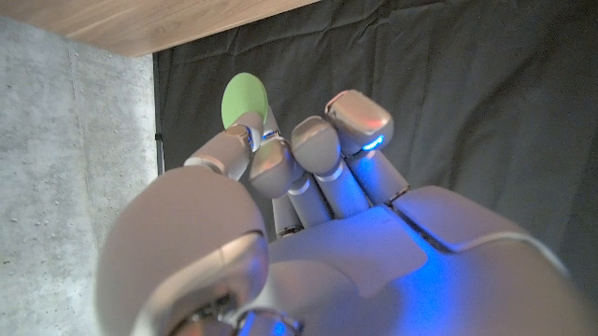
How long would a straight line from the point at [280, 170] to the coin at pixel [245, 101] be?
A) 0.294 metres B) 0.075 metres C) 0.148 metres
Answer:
B)
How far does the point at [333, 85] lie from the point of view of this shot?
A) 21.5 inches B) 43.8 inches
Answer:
A)
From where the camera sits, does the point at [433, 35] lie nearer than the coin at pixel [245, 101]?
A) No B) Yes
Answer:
A)
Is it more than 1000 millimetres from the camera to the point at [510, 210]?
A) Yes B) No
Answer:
B)
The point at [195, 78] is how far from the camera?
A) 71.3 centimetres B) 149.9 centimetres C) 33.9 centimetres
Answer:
A)
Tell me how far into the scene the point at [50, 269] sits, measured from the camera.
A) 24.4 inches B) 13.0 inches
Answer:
A)
